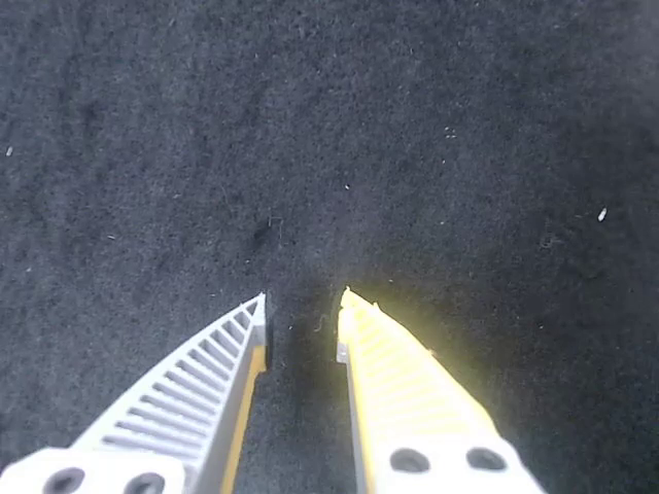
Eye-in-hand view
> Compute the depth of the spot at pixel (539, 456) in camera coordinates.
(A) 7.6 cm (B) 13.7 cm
B
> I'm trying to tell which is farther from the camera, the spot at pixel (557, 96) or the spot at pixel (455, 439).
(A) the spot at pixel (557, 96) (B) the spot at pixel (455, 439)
A
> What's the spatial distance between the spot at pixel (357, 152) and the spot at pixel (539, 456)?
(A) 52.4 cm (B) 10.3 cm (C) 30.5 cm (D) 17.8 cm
B
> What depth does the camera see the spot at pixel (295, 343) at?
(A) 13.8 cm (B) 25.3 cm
A
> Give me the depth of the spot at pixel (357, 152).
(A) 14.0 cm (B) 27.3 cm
A
